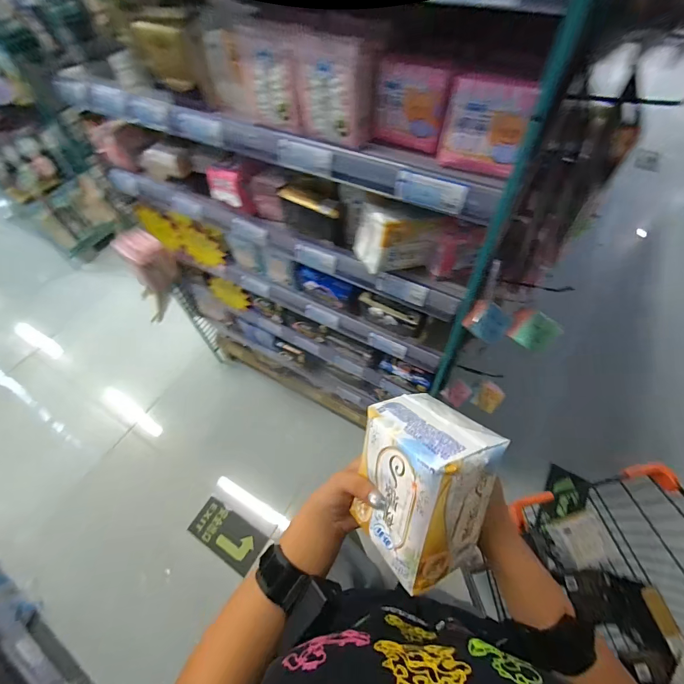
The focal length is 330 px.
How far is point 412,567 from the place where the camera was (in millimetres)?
261

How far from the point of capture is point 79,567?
1685mm

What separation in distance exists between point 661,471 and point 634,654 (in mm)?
421

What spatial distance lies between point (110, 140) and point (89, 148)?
8.9 cm

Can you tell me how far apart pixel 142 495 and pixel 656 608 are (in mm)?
2197

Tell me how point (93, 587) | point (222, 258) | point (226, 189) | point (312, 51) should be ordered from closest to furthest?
1. point (312, 51)
2. point (226, 189)
3. point (222, 258)
4. point (93, 587)

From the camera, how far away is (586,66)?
0.375m

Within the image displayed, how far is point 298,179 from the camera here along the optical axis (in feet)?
2.051

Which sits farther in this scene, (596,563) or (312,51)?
(596,563)

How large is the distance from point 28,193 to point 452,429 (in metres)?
2.750

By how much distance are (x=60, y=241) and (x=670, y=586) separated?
318.0 centimetres

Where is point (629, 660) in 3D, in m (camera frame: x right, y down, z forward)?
(0.596, 0.660, 0.694)

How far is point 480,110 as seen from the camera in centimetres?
37.8

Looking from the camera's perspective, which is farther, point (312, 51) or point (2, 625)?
point (2, 625)

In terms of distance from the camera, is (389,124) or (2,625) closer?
(389,124)

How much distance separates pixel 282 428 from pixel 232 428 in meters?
0.314

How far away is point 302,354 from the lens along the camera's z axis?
1118mm

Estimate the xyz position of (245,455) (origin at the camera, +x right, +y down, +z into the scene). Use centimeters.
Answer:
(-62.9, 73.7, 218.2)

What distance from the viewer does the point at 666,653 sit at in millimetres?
662

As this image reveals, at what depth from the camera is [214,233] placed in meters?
0.870

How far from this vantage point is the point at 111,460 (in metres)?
1.801

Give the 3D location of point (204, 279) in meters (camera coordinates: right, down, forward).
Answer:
(-0.461, -0.210, 1.126)

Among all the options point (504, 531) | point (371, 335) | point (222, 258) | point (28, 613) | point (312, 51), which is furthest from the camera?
point (28, 613)
